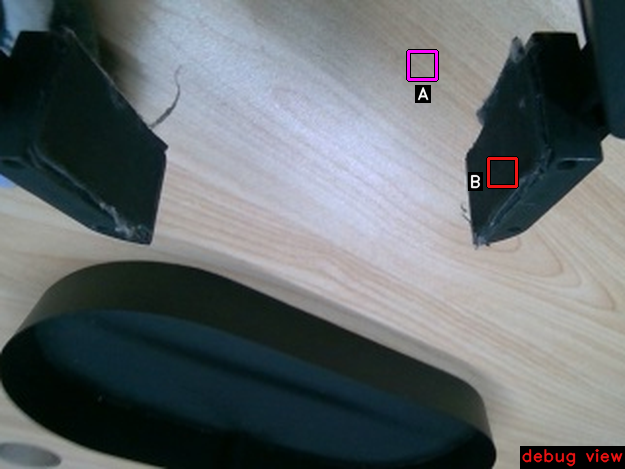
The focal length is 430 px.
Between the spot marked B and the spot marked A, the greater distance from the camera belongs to the spot marked A.
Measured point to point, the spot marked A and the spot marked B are 74 mm apart.
